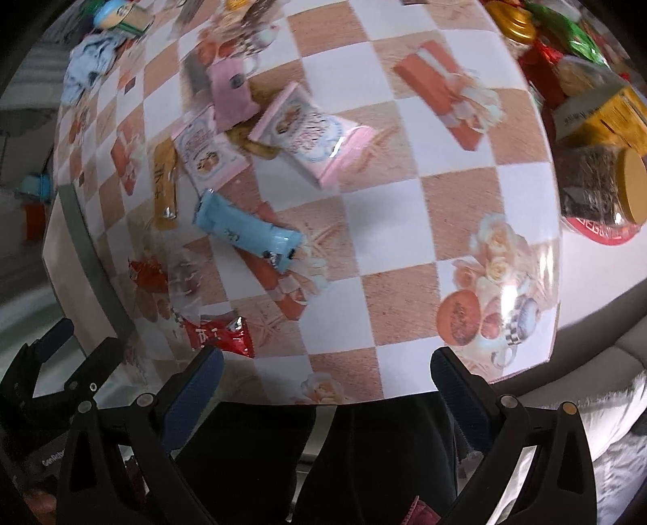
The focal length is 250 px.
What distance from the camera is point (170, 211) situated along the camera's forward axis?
21.9 centimetres

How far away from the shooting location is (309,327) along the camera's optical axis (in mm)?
225

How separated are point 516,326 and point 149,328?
44.6 cm

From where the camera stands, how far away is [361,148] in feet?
0.558

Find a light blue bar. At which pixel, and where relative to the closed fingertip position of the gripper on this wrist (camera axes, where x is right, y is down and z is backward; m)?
(247, 230), offset (-0.063, -0.072, -0.071)

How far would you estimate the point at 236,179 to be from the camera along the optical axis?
202 millimetres

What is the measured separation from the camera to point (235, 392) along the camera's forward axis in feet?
0.920

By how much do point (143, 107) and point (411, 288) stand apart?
38.1 cm

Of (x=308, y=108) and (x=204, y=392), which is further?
(x=308, y=108)

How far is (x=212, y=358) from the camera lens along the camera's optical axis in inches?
3.64

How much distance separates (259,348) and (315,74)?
269 millimetres

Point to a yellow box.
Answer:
[603, 118]

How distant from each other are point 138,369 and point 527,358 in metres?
0.567

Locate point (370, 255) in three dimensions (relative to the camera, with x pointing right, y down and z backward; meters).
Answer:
(0.039, -0.013, -0.195)

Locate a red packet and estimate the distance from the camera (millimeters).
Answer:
[220,337], 238 millimeters

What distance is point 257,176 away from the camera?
197mm

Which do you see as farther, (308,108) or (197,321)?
(197,321)

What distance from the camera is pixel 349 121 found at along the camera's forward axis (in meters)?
0.158

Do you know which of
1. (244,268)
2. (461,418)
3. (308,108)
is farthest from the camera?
(244,268)

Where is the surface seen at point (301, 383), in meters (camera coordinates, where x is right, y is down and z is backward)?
(-0.022, 0.118, -0.247)
